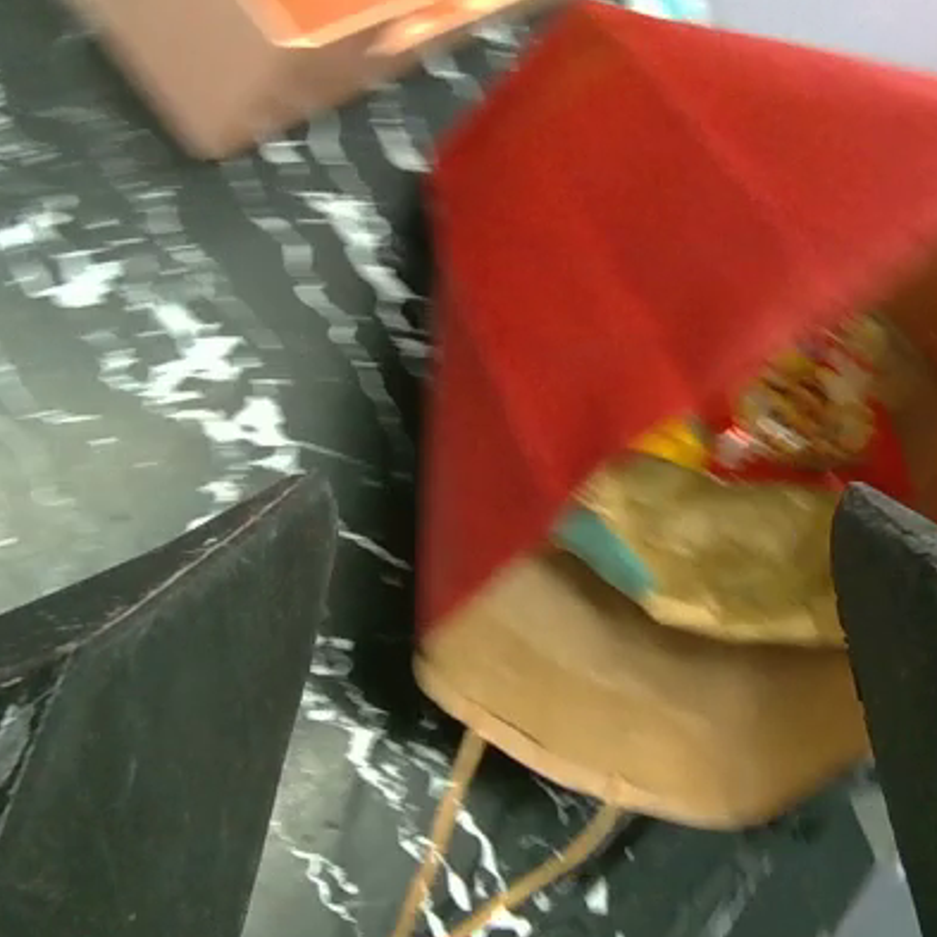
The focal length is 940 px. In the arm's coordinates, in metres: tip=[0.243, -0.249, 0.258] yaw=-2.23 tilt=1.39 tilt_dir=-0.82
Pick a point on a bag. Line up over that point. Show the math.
Bag: pixel (752, 256)
Where the gripper would land: (107, 678)
Offset right in the picture ≈ 0.115 m
Offset up in the picture ≈ 0.122 m
Picture right, in the arm's axes = (cos(yaw), sin(yaw)) = (cos(-2.23), sin(-2.23)) = (-0.612, -0.790)
Picture up, in the arm's axes = (-sin(yaw), cos(yaw)) = (0.790, -0.612)
Move = offset right * picture right + offset up * picture up = 0.115 * (-0.612, -0.790) + 0.122 * (0.790, -0.612) = (0.026, -0.166) m
Goal = tip + move = (0.243, -0.249) + (0.026, -0.166) = (0.269, -0.415) m
Length of the move = sqrt(0.026^2 + (-0.166)^2) = 0.168 m
Lined up already (within 0.02 m)? 0.168 >= 0.02, so no
